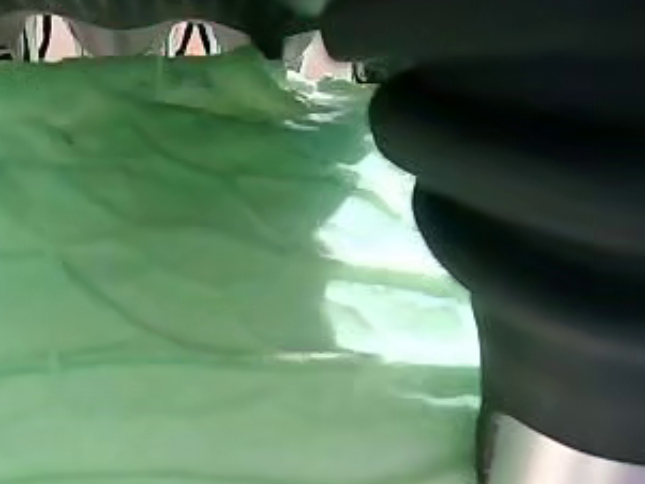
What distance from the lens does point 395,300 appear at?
0.339ft

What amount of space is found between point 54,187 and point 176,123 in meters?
0.02

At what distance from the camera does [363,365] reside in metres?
0.10

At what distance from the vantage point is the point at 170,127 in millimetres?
100

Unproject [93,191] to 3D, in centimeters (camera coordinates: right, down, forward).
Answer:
(-3.1, -0.7, 8.9)

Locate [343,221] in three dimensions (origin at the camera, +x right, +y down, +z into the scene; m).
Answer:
(0.003, -0.003, 0.106)

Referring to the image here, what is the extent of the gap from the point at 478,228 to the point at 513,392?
0.80 inches

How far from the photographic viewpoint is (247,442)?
0.09 meters

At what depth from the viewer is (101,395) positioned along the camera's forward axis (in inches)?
3.10

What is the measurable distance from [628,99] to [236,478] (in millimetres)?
58

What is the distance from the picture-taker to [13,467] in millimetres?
73

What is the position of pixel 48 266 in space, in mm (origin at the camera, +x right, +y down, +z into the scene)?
(-34, 3, 82)

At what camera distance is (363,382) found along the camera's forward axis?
0.09m

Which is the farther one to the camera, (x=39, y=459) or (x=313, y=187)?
(x=313, y=187)

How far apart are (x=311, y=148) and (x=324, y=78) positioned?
15mm

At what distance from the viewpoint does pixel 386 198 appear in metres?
0.11

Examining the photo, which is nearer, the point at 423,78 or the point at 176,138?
the point at 423,78

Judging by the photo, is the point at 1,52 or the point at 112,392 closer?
the point at 112,392

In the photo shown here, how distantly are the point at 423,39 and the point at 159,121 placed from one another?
0.166 feet

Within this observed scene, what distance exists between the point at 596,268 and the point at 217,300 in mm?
46

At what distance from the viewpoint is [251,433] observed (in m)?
0.09
